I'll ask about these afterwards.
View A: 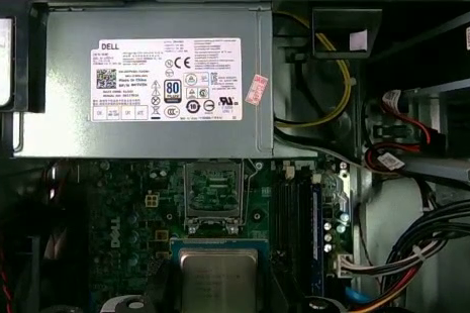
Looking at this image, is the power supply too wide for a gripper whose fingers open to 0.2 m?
no

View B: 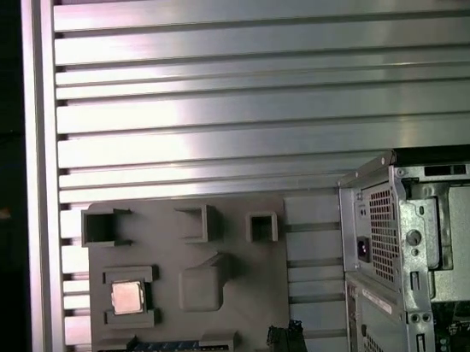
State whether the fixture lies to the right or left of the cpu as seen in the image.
right

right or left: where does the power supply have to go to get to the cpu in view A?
right

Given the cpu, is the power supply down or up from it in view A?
up

